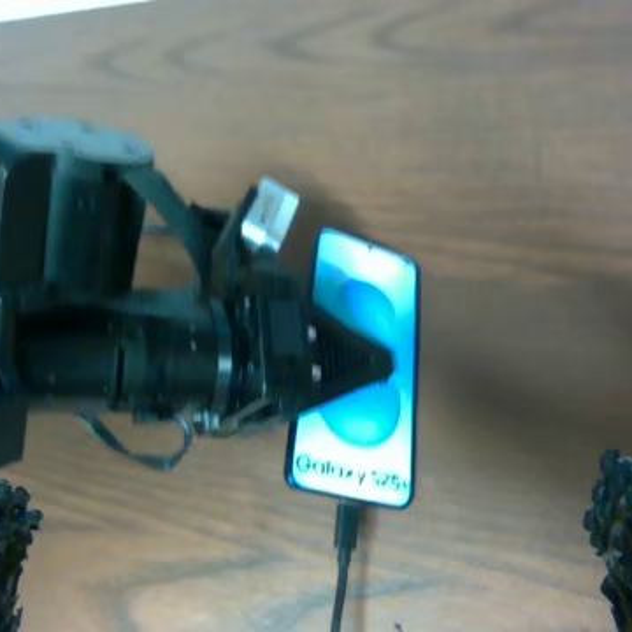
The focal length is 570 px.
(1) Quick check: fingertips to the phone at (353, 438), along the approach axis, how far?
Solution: 173mm.
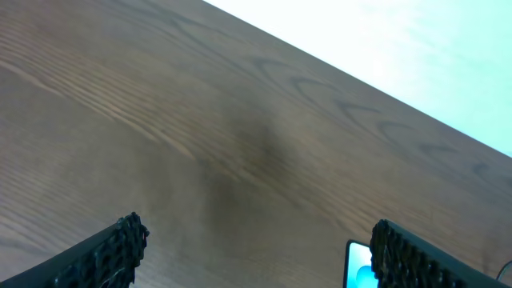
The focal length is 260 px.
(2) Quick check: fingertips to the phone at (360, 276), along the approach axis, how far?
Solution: 186mm.
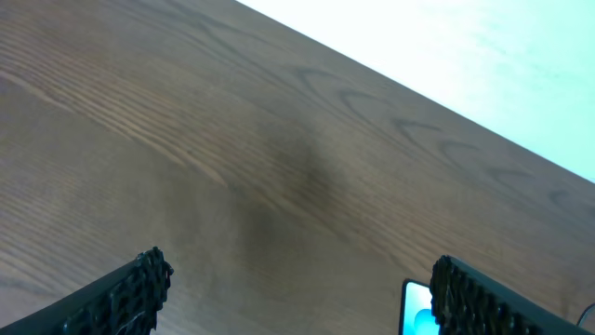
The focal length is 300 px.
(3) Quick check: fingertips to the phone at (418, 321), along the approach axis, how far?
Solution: 186mm.
